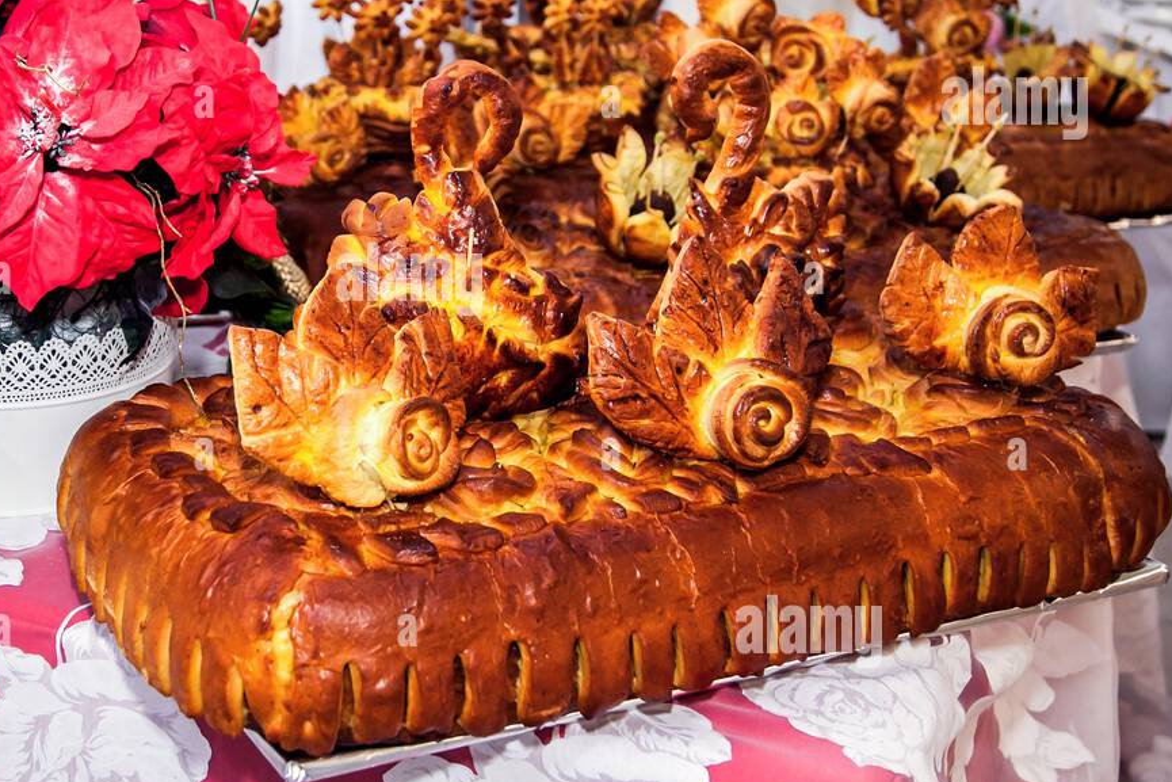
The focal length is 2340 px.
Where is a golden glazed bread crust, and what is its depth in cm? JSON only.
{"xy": [569, 556], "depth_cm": 113.3}
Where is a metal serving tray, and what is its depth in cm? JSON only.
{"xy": [455, 743], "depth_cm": 111.3}
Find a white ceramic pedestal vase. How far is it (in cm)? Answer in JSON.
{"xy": [3, 420], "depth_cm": 133.6}
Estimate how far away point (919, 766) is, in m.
1.17
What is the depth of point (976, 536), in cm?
121.4
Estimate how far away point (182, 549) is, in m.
1.14
